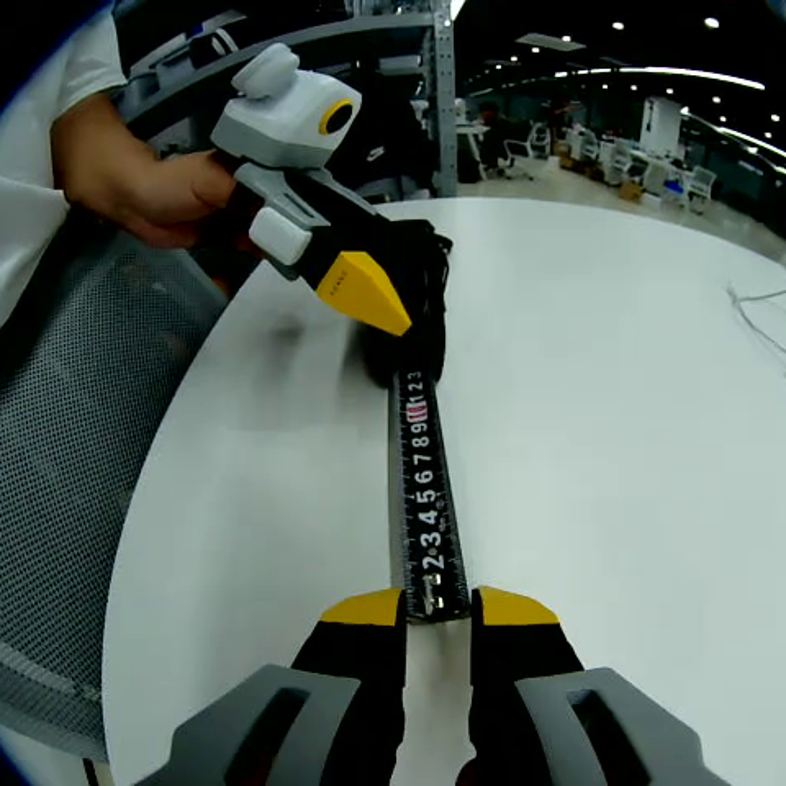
What's the minimum gripper opening that fits around the tape measure seen at (420, 478)? Answer in centimetres.
=> 2.4
Quick one: depth of the tape measure seen at (420, 478)? Answer in centimetres.
=> 14.2
